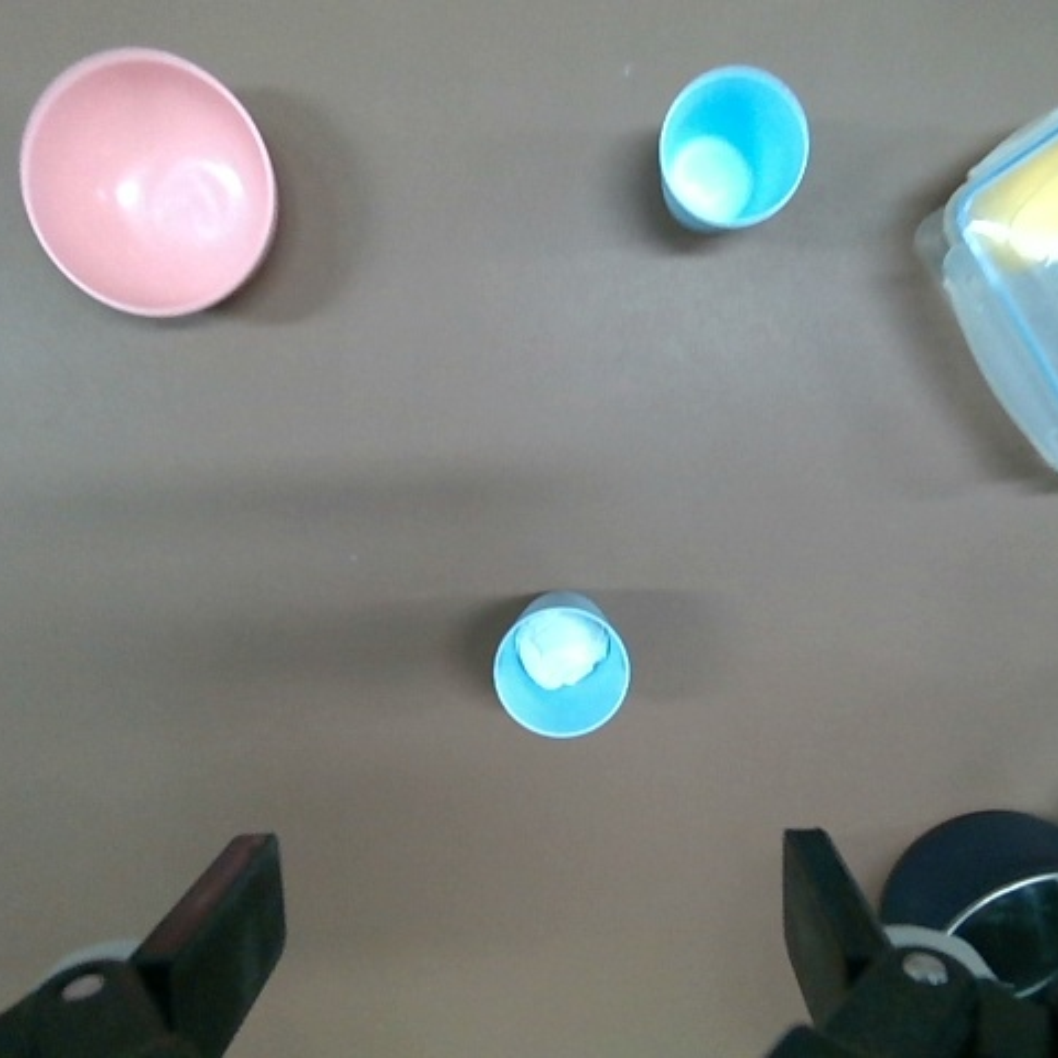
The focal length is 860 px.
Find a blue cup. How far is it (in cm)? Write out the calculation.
Location: (735, 142)
Opposite edges: (733, 67), (733, 228)
Apparent size = 228 - 67 = 161 px
Real size: about 8.8 cm
Depth = focal length * real size / apparent size = 860 * 8.8 / 161 = 47.0 cm
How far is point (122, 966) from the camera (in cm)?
10.7
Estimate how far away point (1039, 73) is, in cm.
50.1
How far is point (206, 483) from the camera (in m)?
0.53
